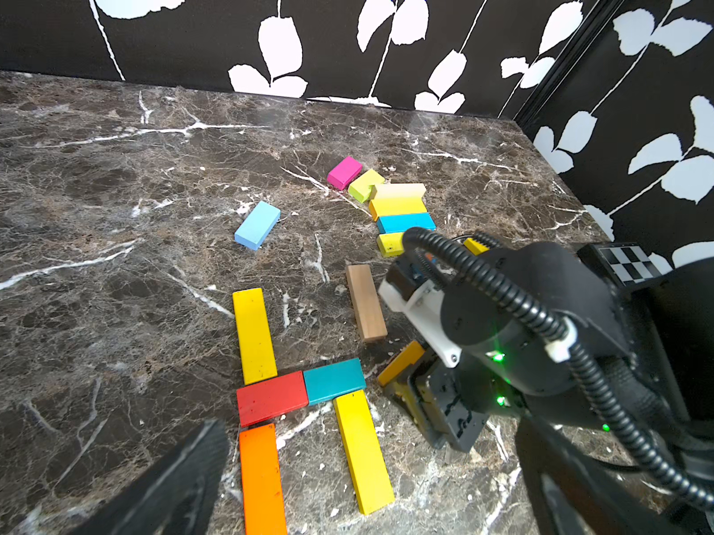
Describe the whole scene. Colourful rectangular blocks lie on a dark brown marbled surface with pale veins, some arranged end to end and others clustered together. A black robot arm with a ribbed cable and small green lights reaches in from the right. Behind the surface is a black backdrop with a white leaf pattern.
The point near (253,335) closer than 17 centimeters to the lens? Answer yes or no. No
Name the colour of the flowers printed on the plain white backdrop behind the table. The backdrop isn't plain white; it is black with a pattern of white leaves.
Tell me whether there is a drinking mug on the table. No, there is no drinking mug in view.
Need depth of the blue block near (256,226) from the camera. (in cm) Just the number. 36.9
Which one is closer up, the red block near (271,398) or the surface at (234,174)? red block near (271,398)
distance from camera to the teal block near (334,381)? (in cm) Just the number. 30.3
